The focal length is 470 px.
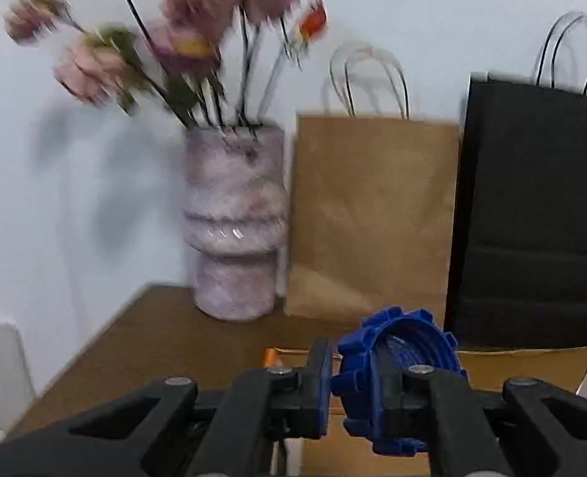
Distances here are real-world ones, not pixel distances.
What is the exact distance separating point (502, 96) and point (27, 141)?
724mm

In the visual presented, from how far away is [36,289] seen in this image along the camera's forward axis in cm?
78.4

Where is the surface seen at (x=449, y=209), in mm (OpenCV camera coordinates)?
(188, -35, 546)

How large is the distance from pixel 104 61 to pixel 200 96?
0.122 meters

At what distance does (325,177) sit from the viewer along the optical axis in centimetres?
58.5

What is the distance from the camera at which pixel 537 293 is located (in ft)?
1.688

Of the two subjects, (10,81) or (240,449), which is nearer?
(240,449)

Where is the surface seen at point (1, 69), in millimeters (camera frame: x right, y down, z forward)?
(-520, -287, 665)

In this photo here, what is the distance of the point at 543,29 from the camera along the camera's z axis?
51.9 centimetres

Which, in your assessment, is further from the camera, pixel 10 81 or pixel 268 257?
pixel 10 81

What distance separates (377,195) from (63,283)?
22.46 inches

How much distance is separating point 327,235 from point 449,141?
0.193 meters

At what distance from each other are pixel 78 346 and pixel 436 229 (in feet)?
2.207

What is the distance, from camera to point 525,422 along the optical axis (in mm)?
76

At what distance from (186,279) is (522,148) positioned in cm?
51.4

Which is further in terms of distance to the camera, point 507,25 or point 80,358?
point 507,25

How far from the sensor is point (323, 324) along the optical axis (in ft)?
1.946

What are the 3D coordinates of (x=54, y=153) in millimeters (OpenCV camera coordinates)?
(-399, -136, 694)

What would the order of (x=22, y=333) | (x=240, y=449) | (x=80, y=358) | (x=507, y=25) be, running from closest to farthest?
1. (x=240, y=449)
2. (x=80, y=358)
3. (x=507, y=25)
4. (x=22, y=333)

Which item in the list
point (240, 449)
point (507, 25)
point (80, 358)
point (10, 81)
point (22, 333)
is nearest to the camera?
point (240, 449)

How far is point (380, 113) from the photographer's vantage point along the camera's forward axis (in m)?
0.592

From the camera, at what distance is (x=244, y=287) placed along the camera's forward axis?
0.587 meters

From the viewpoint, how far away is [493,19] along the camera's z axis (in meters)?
0.528
